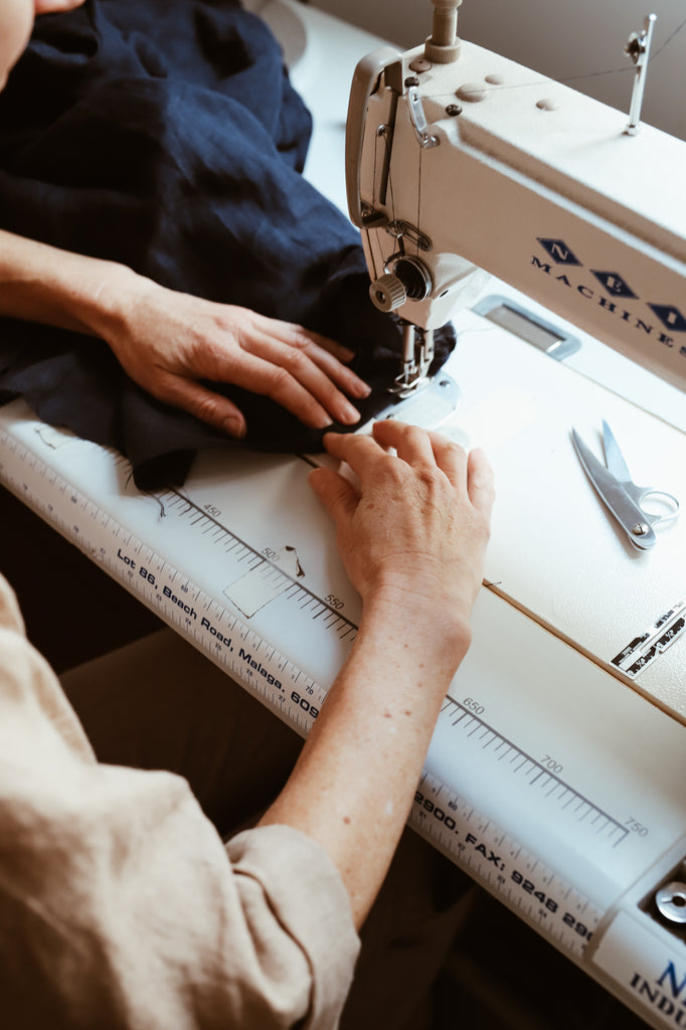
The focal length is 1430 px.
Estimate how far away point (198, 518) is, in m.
0.879
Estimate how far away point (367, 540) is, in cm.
82.8
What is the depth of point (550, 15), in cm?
116.5
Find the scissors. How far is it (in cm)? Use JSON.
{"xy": [625, 491], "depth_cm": 87.0}
